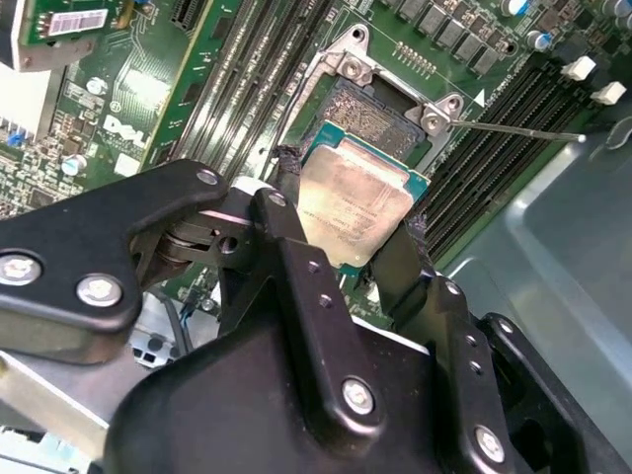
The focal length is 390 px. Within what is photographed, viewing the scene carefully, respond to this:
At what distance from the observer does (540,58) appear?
0.574 feet

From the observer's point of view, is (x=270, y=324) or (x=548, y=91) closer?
(x=270, y=324)

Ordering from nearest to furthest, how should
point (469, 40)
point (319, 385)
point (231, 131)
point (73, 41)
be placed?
point (319, 385)
point (73, 41)
point (469, 40)
point (231, 131)

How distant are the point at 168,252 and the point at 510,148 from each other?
17.1 cm

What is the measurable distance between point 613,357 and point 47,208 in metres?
0.17

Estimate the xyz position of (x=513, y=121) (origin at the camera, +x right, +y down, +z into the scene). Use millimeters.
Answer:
(96, -55, 187)

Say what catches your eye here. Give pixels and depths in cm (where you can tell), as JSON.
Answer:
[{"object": "cpu", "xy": [353, 203], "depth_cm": 14.2}, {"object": "thin metal lever", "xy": [523, 131]}]

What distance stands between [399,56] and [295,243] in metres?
0.13

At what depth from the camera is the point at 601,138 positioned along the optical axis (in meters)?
0.18

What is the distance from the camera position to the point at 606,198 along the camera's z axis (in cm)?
16.9

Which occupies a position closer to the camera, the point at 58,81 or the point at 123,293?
the point at 123,293

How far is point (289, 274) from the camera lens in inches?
3.18

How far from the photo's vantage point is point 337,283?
0.09m

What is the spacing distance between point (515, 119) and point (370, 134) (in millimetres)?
70

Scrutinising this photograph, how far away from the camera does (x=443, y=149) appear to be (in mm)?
199

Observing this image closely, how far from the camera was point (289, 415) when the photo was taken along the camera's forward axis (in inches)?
2.38

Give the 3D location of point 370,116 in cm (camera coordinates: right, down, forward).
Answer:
(2.7, -5.7, 18.8)

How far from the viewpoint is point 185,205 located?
91mm
